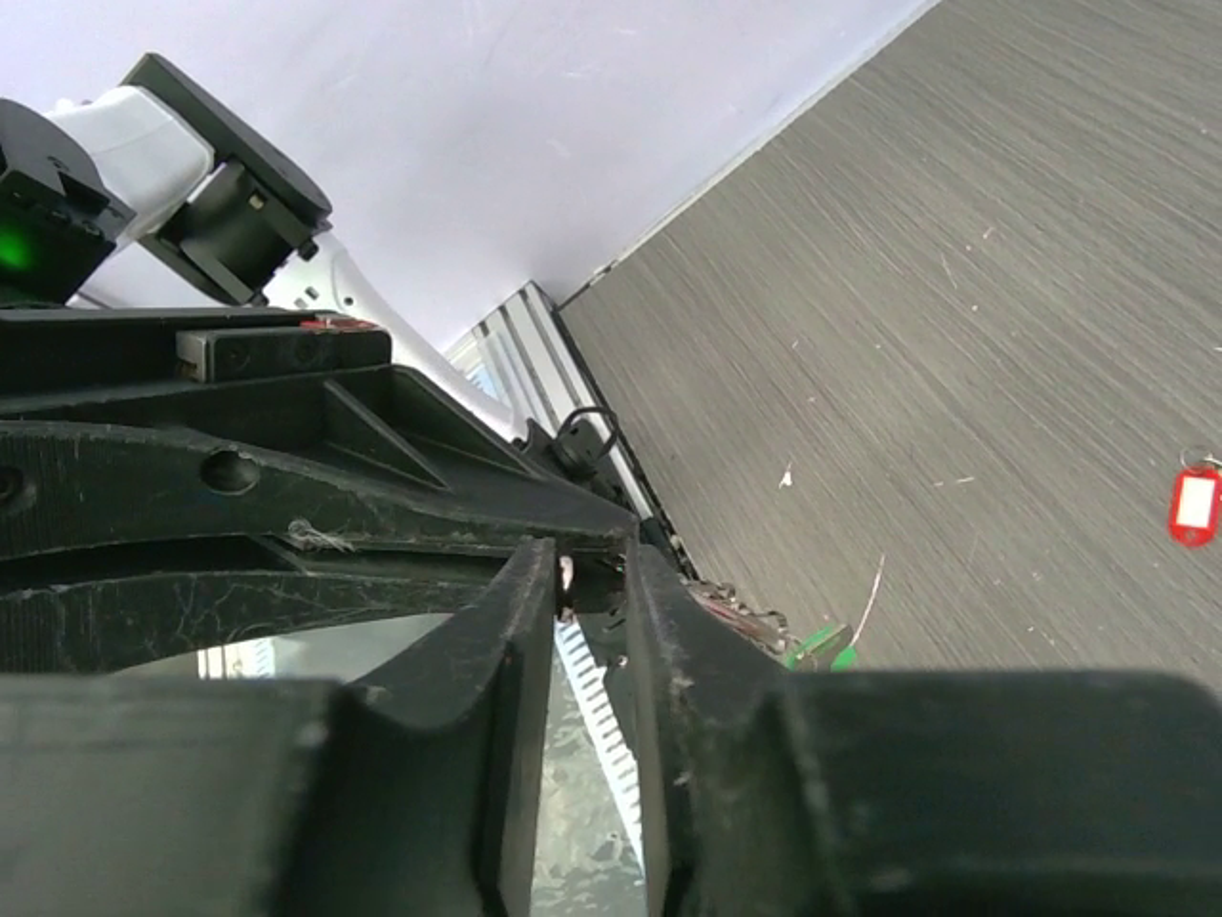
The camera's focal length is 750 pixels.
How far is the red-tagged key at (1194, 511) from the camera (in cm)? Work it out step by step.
Actual span ≈ 5.0 cm
Opposite edges: (1189, 547), (1201, 466)
Span in the image = √((1201 - 1189)² + (547 - 466)²) = 82 px
Depth = focal length · actual span / span in the image = 750 · 5.0 / 82 = 45.7 cm
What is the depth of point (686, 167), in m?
0.801
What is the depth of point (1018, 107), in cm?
60.6
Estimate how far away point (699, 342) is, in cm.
68.8
